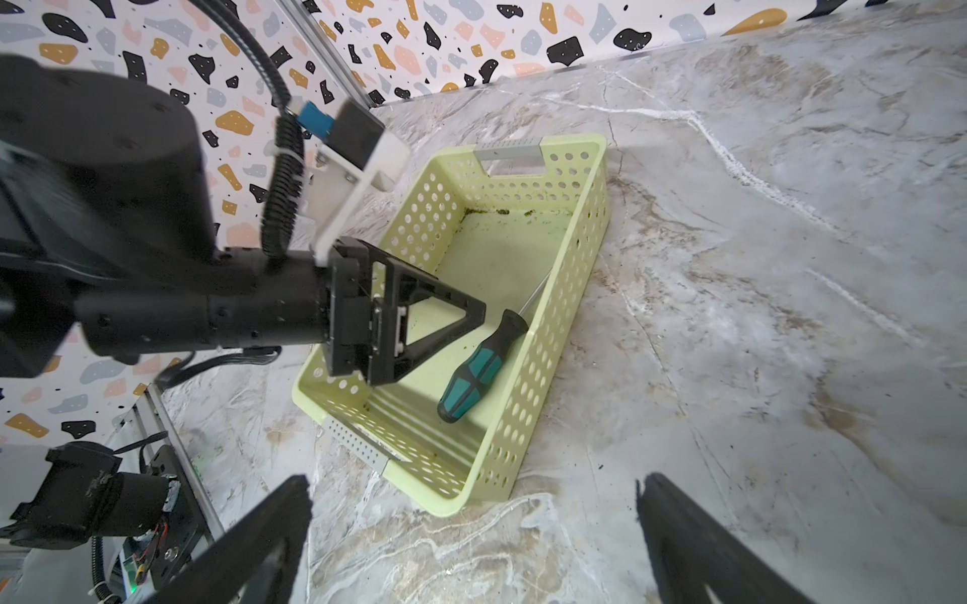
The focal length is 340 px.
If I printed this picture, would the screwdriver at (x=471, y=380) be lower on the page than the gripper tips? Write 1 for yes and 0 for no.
0
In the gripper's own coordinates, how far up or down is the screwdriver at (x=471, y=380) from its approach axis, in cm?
down: 10.7 cm
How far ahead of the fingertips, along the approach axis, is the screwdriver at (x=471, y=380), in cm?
about 17.3 cm
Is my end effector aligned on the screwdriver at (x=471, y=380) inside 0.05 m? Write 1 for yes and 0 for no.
0
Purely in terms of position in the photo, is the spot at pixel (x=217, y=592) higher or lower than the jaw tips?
lower
